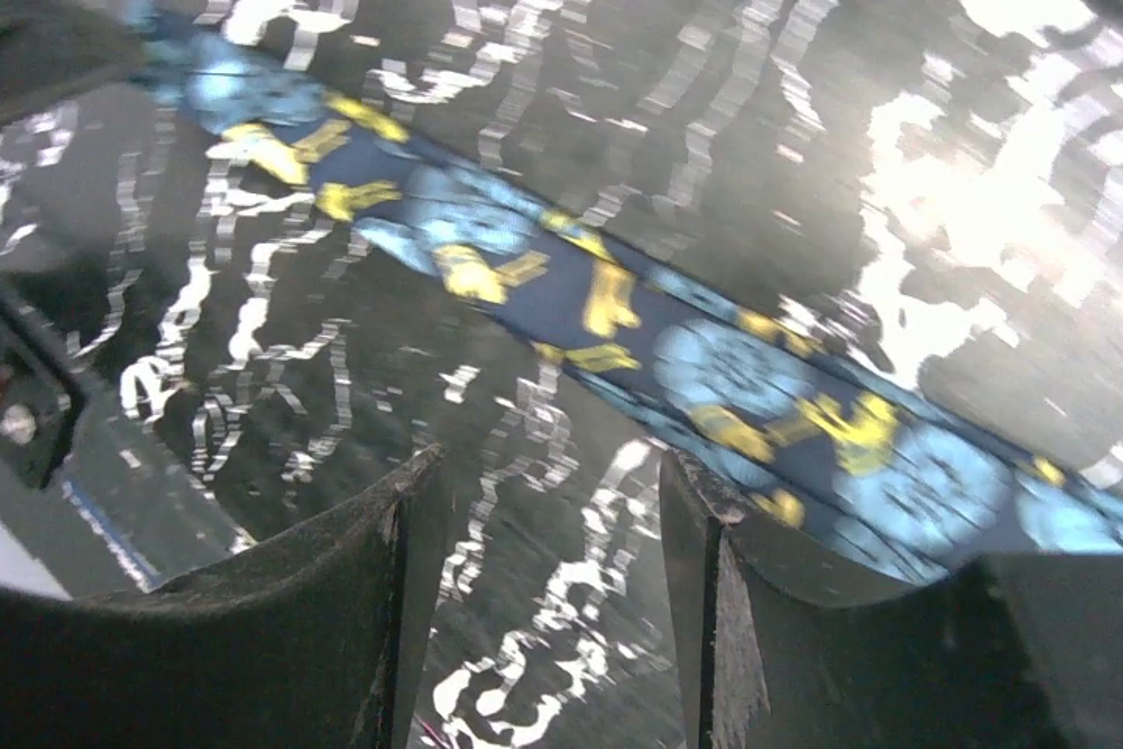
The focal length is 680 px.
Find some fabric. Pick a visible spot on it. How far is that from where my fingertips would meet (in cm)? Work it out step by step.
Where the fingertips would meet: pixel (551, 461), depth ≈ 14.9 cm
Fabric: pixel (860, 461), depth ≈ 19.2 cm
Ahead = object depth - fingertip depth = 19.2 - 14.9 = 4.3 cm
Right of the fingertips ≈ 8.5 cm
Down from the fingertips ≈ 0.5 cm
Distance = √(ahead² + right² + down²) = √(4.3² + 8.5² + 0.5²) = 9.5 cm
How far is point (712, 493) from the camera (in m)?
0.112
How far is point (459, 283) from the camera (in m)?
0.220
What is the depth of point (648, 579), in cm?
23.0
